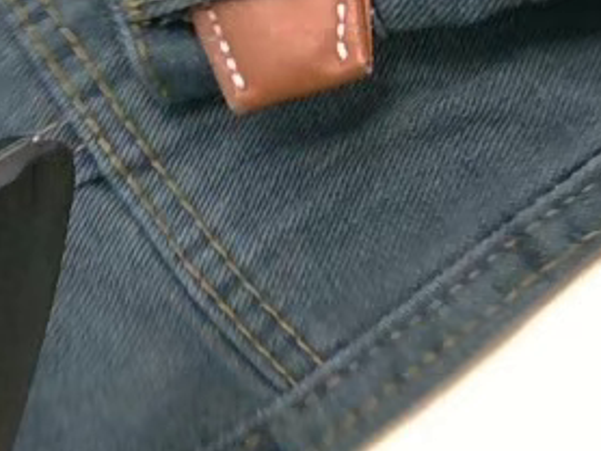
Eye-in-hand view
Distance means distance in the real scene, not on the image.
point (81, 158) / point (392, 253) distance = 49 mm
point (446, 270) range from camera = 125 mm
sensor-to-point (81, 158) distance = 131 mm
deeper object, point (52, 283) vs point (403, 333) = point (403, 333)
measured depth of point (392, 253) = 126 mm
